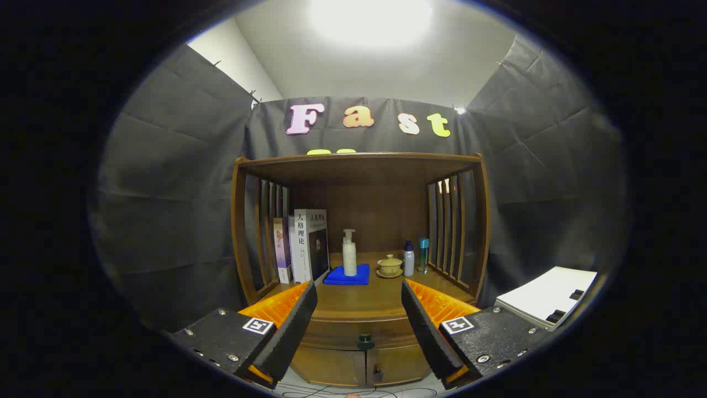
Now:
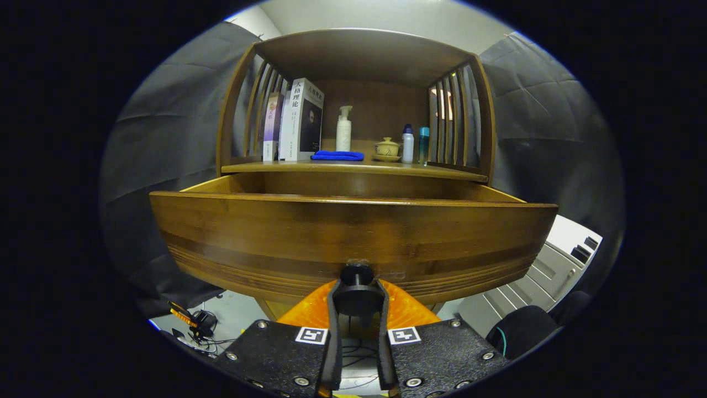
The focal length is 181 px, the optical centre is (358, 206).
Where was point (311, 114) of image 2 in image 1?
[317, 242]
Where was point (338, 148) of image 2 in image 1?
[346, 269]
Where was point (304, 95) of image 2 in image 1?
[308, 228]
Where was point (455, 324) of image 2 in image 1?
on the gripper
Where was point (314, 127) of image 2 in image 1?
[321, 253]
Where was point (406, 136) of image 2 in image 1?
[407, 254]
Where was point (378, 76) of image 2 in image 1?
[377, 181]
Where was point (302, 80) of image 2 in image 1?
[304, 212]
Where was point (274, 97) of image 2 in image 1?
[279, 224]
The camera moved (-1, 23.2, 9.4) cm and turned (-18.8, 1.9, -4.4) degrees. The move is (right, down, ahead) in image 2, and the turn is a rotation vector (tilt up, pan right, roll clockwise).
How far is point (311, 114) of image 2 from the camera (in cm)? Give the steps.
In image 1: (317, 242)
Lens distortion: too large to triangulate
Estimated depth ~ 43.8 cm
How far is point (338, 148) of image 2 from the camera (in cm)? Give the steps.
In image 1: (346, 269)
Lens distortion: too large to triangulate
Estimated depth ~ 50.6 cm
